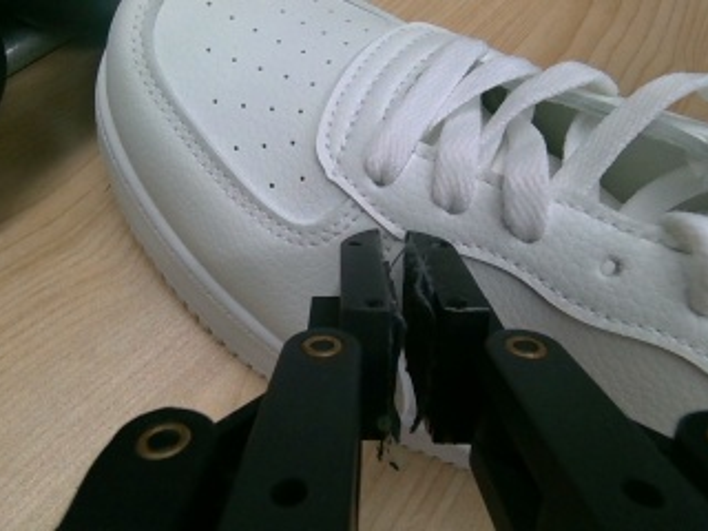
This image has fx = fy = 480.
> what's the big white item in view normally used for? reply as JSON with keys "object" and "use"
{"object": "sneaker", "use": "worn on the foot for walking"}
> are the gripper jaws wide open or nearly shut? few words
Nearly shut
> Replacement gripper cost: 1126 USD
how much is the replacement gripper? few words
1126 USD
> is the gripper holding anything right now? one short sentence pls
No, there's nothing between the gripper's fingers.
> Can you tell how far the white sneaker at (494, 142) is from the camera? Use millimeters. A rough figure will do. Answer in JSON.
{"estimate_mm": 104}
